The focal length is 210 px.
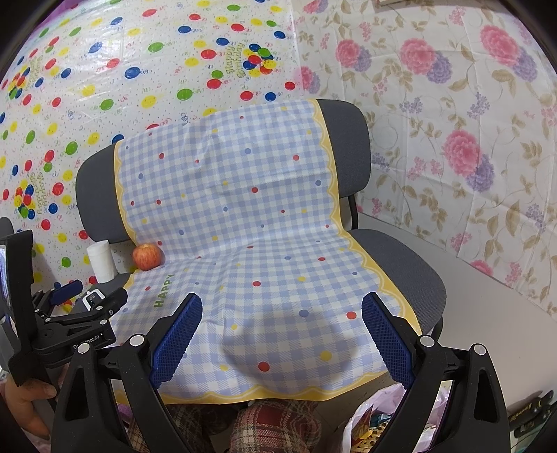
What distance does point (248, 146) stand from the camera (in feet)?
1.586

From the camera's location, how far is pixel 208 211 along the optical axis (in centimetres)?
50.9

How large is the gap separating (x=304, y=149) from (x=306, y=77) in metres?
0.472

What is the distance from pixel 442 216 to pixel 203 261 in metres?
0.631

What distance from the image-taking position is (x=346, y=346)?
0.833ft

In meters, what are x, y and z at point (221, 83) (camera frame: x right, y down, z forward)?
(-0.203, -0.527, 0.578)

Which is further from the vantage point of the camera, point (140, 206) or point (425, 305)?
point (140, 206)

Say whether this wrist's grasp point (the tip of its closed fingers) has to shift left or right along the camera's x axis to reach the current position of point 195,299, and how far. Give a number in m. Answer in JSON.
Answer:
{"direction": "left", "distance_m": 0.046}

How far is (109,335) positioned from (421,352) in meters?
0.202

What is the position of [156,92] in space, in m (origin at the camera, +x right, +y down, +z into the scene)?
(-0.397, -0.463, 0.483)

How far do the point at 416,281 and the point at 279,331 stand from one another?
0.255 m

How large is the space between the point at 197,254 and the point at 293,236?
0.262 meters

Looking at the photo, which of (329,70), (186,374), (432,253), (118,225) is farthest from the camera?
(329,70)

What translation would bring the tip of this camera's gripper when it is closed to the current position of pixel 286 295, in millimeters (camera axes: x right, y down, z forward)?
(9, 61, 225)

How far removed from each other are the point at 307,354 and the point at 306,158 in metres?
0.430

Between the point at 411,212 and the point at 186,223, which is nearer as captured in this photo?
the point at 186,223

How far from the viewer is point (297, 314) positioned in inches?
12.30

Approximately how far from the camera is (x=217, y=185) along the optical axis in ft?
1.634

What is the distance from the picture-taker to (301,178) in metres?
0.516

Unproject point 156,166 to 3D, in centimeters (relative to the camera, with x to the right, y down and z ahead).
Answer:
(-30.7, -17.7, 44.8)

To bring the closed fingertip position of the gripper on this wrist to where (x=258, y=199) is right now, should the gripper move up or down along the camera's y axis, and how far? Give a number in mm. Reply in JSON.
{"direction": "up", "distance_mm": 132}

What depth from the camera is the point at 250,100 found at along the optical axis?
656 millimetres

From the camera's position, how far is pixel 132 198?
0.455 m

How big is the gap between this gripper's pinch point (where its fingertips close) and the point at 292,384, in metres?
0.195

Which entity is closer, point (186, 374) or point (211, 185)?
point (186, 374)

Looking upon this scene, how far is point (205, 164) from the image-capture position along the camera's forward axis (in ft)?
1.564

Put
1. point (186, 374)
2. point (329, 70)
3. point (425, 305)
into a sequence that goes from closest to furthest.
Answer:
1. point (186, 374)
2. point (425, 305)
3. point (329, 70)
